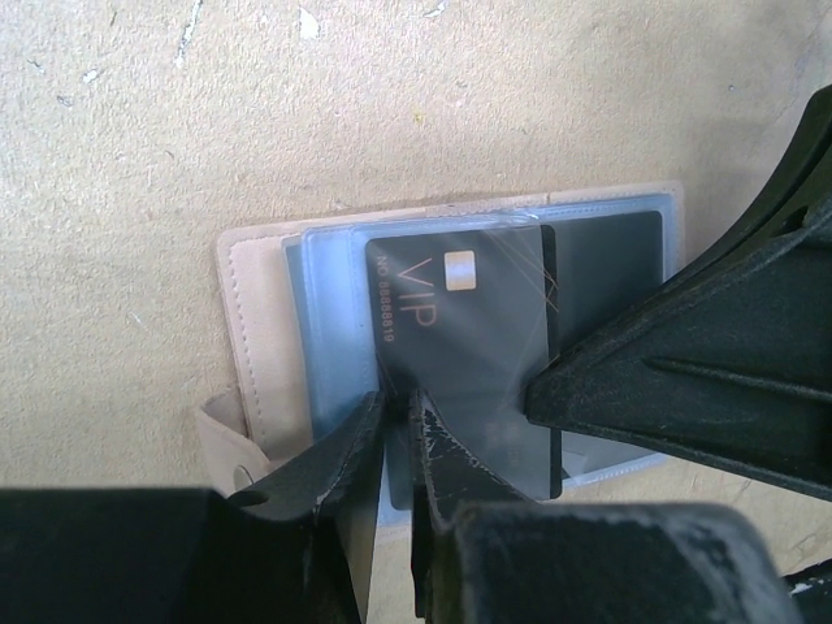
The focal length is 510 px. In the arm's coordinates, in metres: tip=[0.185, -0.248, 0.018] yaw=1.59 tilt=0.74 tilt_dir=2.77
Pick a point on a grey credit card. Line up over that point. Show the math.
Grey credit card: at (463, 302)
Where the gripper would land: (393, 399)
Error right in the image ≈ 0.021 m
Error up in the image ≈ 0.029 m
Image right, in the arm's axes = (cos(yaw), sin(yaw)) = (cos(1.59), sin(1.59)) = (-0.019, 1.000)
Image up, in the arm's axes = (-sin(yaw), cos(yaw)) = (-1.000, -0.019)
Move = error right × image right + error up × image up = 0.021 × (-0.019, 1.000) + 0.029 × (-1.000, -0.019) = (-0.029, 0.020) m
Target = tip + move = (0.185, -0.248) + (-0.029, 0.020) = (0.156, -0.228) m
Length of the move = √((-0.029)² + 0.020²) = 0.035 m
Lined up already (within 0.02 m)? 0.035 ≥ 0.02, so no
